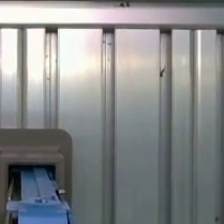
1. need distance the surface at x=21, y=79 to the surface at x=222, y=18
14.6 cm.
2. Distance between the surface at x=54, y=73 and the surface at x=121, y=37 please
5.3 cm.
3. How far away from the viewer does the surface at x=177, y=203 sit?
31.5 cm.
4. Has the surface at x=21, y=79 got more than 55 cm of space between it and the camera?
No.
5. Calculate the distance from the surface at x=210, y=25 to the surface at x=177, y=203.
12.7 cm.
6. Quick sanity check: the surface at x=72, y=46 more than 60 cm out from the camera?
No.
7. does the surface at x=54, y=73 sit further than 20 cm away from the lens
Yes.
